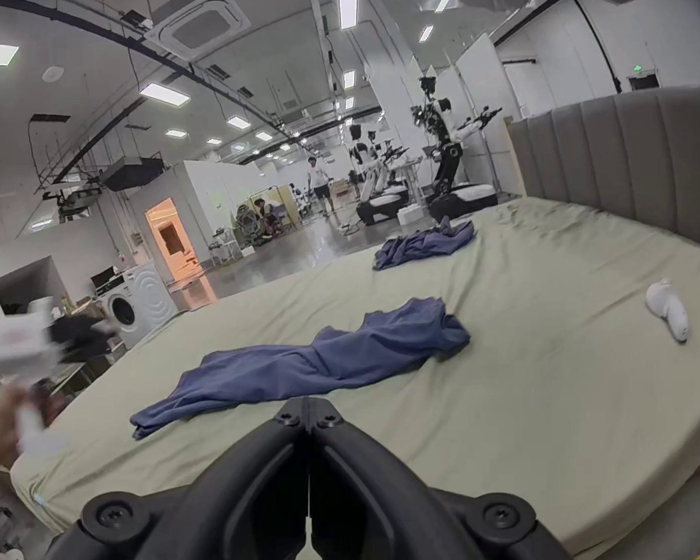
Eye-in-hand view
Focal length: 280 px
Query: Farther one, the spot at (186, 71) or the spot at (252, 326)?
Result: The spot at (186, 71).
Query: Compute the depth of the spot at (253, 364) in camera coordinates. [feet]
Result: 1.6 ft.
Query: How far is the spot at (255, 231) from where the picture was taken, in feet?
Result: 21.8 ft.
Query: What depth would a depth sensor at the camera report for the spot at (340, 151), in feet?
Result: 24.2 ft.
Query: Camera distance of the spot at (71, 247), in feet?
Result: 15.0 ft.
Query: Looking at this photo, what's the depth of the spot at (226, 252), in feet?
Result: 21.2 ft.
